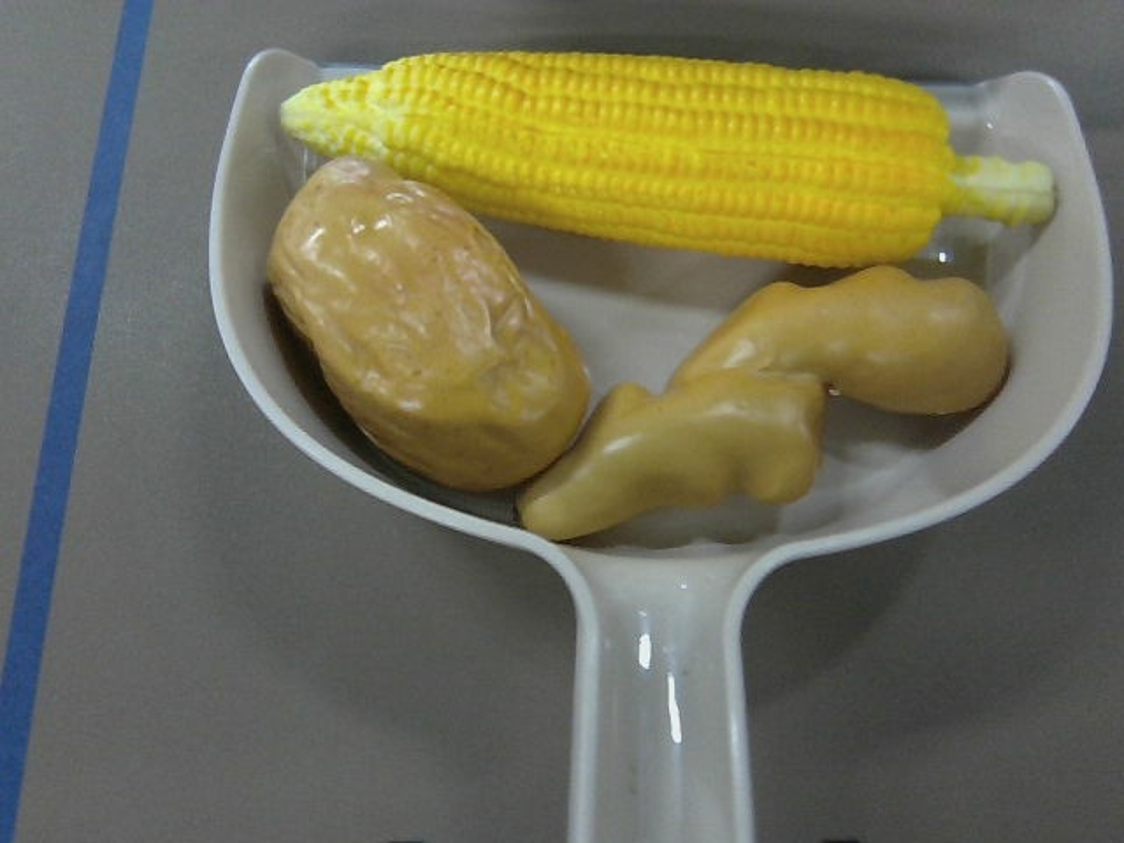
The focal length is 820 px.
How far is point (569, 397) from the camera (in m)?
0.202
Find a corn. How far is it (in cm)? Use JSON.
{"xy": [821, 167], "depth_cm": 20.6}
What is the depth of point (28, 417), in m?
0.234
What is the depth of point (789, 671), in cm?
21.4
